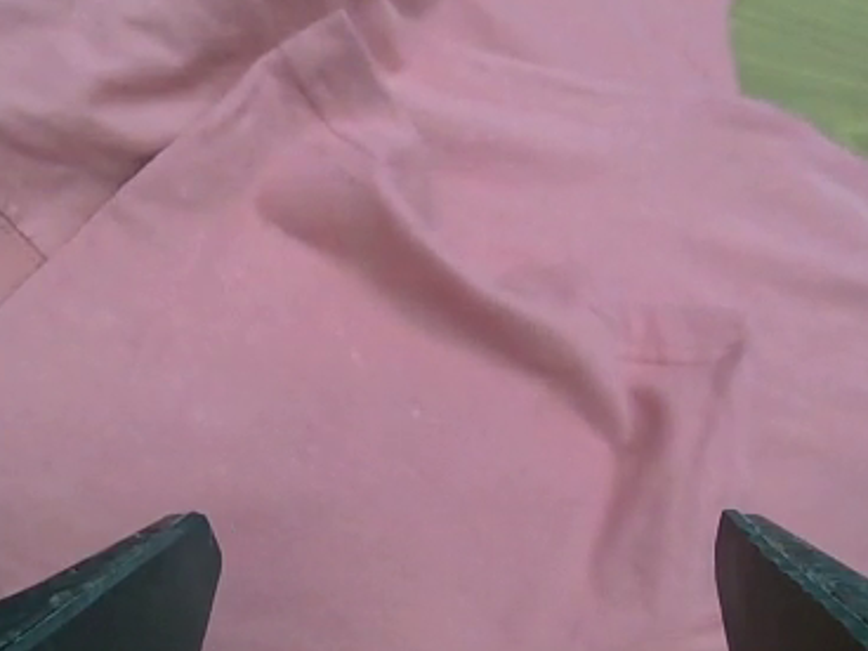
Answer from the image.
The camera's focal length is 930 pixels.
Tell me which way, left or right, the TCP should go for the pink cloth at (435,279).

left

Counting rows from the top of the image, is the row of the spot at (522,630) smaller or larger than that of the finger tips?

larger

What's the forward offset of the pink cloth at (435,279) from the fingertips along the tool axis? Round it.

5 inches

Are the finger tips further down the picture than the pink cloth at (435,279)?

yes

